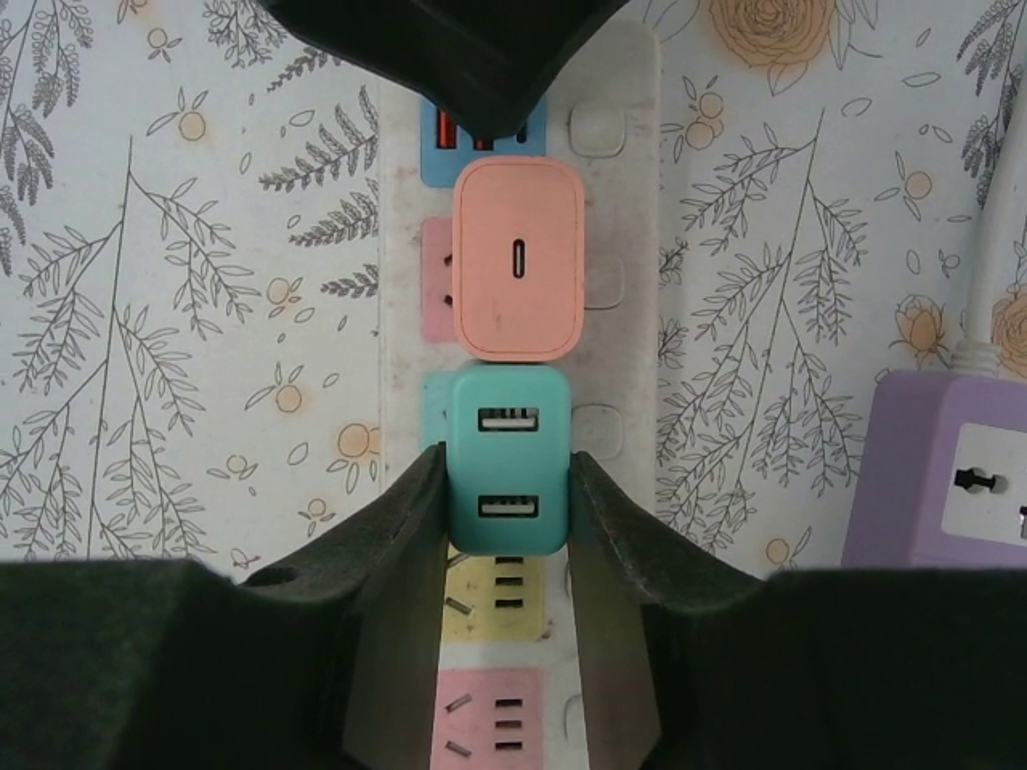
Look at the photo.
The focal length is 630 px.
With the teal socket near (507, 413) as the fixed target, is the pink rounded-square charger plug moved down or up in the image?
[1] down
[2] up
-> 1
Given a maximum jaw aperture of 0.39in, is the teal socket narrow enough to be grasped between the jaws?
[1] Yes
[2] No
-> 2
Would the pink rounded-square charger plug turn out too wide for fingers spreading to 0.6in?
[1] Yes
[2] No
-> 1
